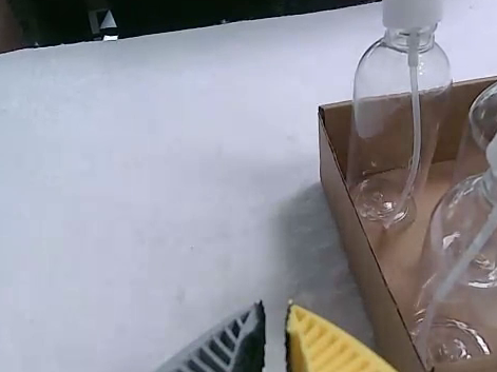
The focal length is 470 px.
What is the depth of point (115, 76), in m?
0.40
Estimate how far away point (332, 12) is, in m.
0.46
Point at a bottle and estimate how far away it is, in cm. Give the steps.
Location: (403, 78)
Endpoints: (355, 83), (445, 105)
Apparent span = √((445 − 355)² + (105 − 83)²) = 93 px
Real span ≈ 4.4 cm
Depth = focal length × real span / apparent span = 470 × 4.4 / 93 = 22.2 cm
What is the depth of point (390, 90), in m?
0.21
